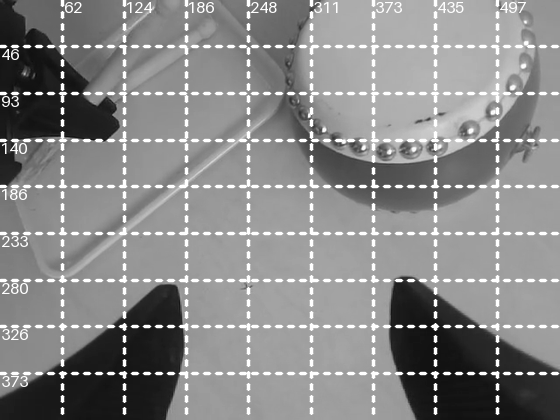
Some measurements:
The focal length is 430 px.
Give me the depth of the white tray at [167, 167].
14 in
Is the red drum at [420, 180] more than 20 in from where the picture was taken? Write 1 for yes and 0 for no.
0
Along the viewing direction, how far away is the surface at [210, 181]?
14 in
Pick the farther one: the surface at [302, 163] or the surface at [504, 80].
the surface at [302, 163]
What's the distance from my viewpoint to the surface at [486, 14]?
8 in
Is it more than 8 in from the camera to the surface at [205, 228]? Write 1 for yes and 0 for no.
1
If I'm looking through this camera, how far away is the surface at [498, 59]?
8 in
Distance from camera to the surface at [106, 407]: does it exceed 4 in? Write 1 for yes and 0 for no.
0
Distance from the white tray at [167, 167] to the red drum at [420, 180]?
9 in
